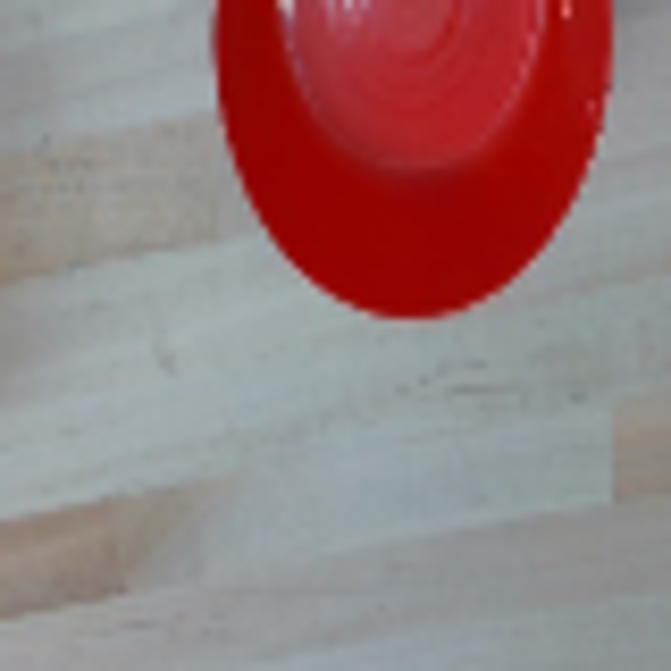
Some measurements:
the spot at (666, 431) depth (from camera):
39 cm
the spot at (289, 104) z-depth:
35 cm
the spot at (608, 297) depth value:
37 cm
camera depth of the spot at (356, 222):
35 cm
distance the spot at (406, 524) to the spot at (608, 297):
10 cm
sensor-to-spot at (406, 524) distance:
40 cm
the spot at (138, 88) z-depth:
35 cm
